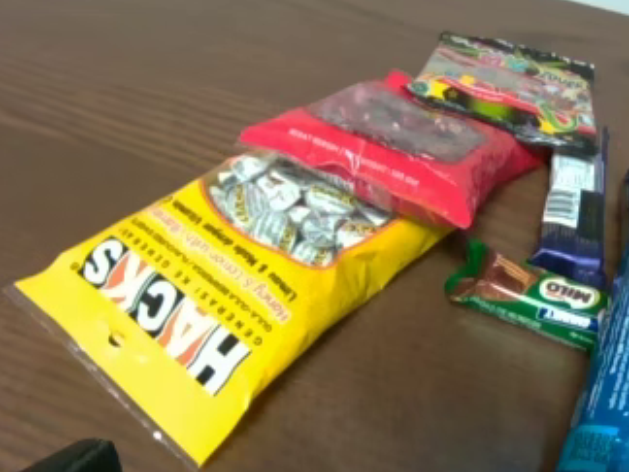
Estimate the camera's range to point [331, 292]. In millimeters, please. ~264 mm
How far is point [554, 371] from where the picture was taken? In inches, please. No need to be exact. ~10 in
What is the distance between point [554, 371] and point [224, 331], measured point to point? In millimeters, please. ~142 mm
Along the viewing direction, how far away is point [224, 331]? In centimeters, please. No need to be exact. ~25 cm
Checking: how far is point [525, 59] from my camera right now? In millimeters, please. ~440 mm
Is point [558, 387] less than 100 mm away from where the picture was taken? no
